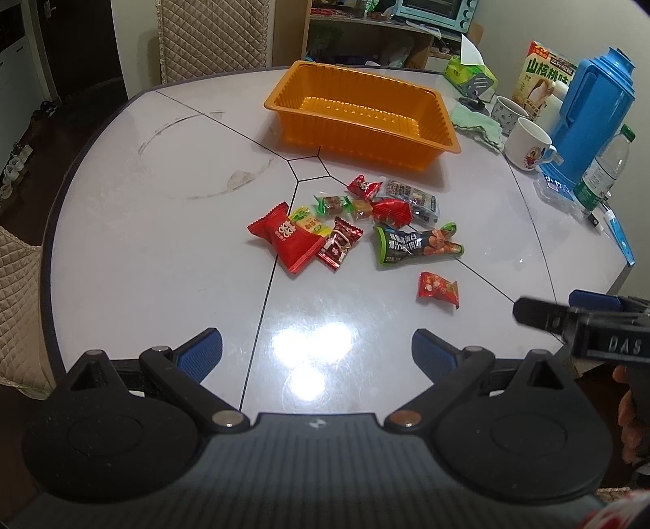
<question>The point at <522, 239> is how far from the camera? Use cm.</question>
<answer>38.4cm.</answer>
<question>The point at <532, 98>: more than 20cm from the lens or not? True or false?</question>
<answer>True.</answer>
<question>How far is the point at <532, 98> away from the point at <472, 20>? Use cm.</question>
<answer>90.7cm.</answer>
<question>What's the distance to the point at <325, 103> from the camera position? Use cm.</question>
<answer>50.9cm.</answer>
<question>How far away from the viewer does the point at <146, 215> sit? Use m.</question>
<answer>0.325m.</answer>
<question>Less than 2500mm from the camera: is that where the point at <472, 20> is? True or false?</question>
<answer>True.</answer>
